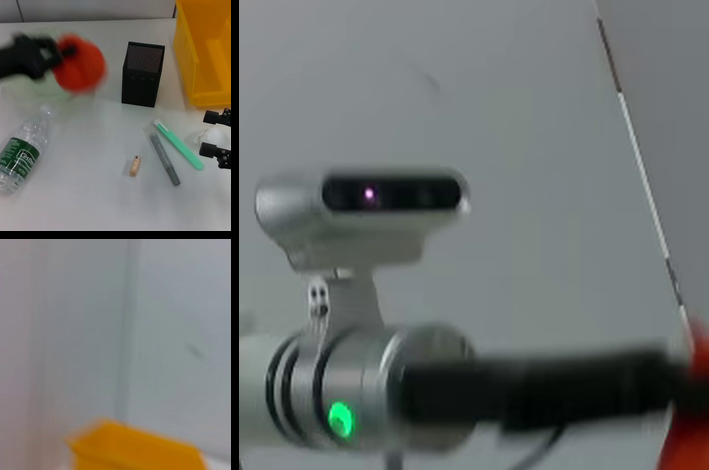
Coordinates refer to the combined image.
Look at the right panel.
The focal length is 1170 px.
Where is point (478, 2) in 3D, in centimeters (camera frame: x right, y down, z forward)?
(0.4, -19.6, 100.7)

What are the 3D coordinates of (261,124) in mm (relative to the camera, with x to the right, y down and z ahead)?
(-168, -87, 942)

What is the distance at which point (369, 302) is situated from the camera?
1.886ft

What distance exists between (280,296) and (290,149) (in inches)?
4.65

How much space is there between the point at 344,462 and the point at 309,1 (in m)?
0.373

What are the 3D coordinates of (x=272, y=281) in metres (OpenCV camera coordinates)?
(-0.159, 0.037, 0.930)

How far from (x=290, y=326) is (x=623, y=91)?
0.355 meters

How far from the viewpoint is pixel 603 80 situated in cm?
103.3

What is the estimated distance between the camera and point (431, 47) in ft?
3.246

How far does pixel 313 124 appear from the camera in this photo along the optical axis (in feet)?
3.127

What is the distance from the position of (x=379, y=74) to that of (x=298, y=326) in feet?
0.713

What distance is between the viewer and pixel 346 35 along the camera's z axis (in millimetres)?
970

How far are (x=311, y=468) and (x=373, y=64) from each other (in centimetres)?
33.2

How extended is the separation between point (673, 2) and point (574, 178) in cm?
16.8

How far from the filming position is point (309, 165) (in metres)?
0.949

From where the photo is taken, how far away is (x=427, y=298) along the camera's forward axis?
0.963 metres

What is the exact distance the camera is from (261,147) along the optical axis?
940mm

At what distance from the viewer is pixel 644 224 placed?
1.027 metres
